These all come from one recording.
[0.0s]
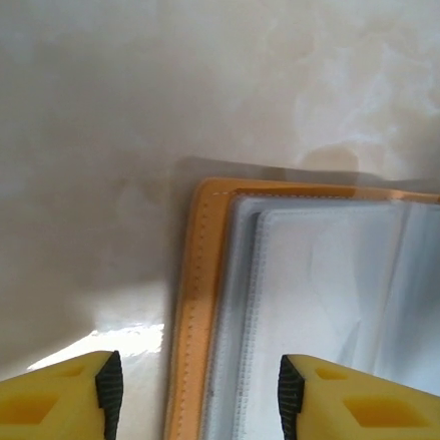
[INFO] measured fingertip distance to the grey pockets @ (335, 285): 6 cm.
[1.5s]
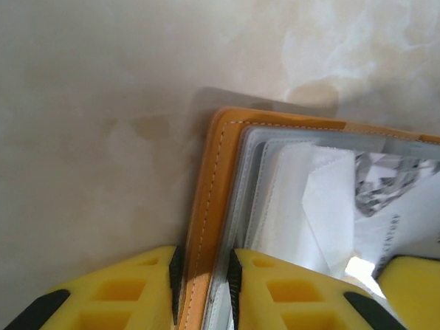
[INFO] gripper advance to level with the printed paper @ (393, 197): 3 cm.
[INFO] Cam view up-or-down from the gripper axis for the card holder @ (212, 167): Up.
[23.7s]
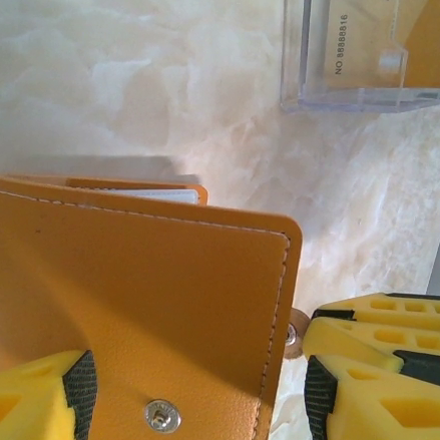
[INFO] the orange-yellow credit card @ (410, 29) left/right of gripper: Right.
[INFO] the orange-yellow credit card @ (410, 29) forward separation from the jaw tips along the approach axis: 12 cm.
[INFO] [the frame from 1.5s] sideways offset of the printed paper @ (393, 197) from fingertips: Right by 8 cm.
